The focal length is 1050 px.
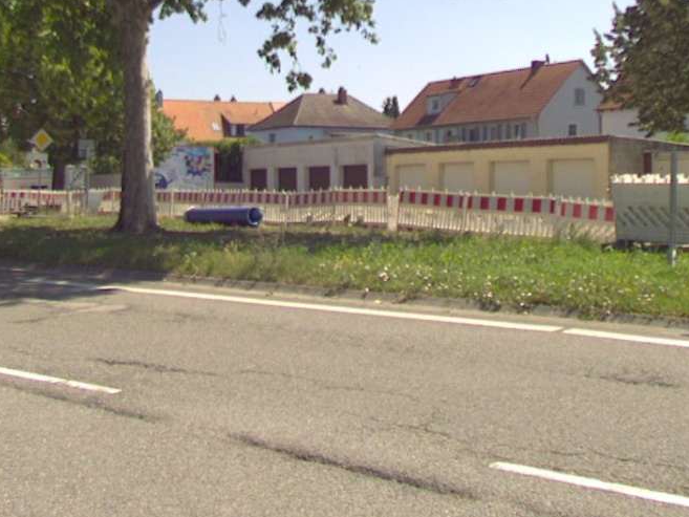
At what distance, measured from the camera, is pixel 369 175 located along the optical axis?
46.2m

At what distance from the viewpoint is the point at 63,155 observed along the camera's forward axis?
5646 cm

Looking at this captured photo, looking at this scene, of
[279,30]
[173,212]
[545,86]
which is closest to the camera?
[279,30]

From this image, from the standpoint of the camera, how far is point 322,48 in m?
22.8

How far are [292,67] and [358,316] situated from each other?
13217mm

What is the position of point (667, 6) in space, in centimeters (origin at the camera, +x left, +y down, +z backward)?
(-687, -522, -2224)

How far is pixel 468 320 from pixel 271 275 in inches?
155

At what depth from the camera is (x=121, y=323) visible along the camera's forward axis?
10.4 meters

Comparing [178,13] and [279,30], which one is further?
[178,13]

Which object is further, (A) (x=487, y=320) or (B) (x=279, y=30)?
(B) (x=279, y=30)

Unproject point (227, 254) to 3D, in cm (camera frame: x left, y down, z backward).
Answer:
(167, -7, -1478)

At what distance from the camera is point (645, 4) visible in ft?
72.9

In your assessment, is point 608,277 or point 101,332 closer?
point 101,332

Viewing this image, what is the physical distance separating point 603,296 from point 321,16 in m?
11.5

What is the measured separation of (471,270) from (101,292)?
4.65m

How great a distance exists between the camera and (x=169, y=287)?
13.4m

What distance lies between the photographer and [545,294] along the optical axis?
35.3 feet

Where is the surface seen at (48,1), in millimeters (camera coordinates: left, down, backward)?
(7422, -6244, -25503)

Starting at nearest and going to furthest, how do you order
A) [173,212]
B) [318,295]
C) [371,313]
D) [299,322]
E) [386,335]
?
[386,335]
[299,322]
[371,313]
[318,295]
[173,212]

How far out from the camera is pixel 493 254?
1520 cm

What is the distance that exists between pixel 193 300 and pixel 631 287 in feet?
16.0

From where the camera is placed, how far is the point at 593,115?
75492 mm

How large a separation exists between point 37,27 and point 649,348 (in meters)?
21.9
